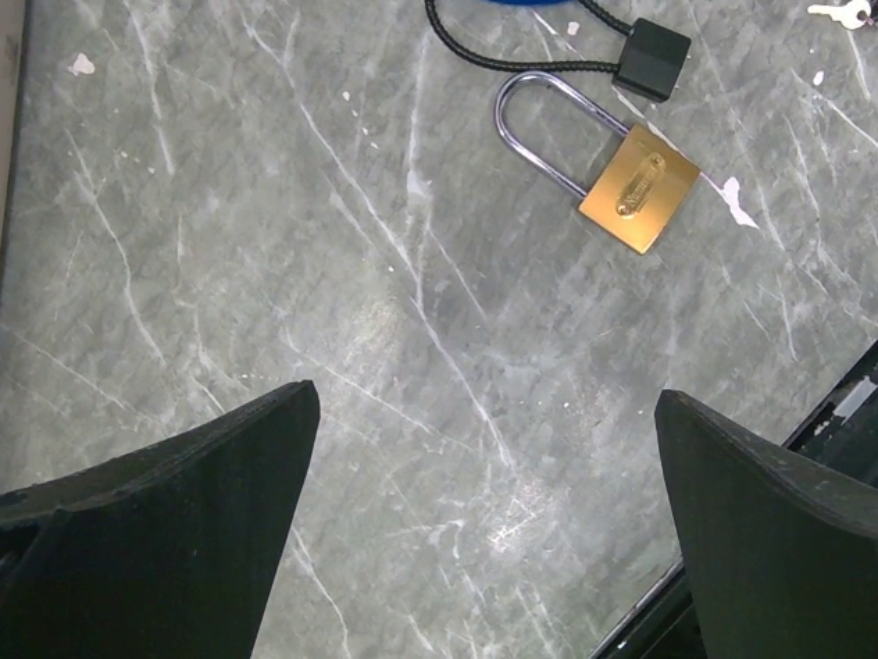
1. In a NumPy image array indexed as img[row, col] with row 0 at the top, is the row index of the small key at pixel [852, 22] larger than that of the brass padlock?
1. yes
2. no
2
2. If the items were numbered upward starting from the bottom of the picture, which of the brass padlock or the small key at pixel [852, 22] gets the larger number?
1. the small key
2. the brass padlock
1
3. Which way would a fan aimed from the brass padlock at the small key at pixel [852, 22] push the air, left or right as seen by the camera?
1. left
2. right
2
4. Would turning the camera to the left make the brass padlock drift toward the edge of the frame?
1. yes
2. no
1
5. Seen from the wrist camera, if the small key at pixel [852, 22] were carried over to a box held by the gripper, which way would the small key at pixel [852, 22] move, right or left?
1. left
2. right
1
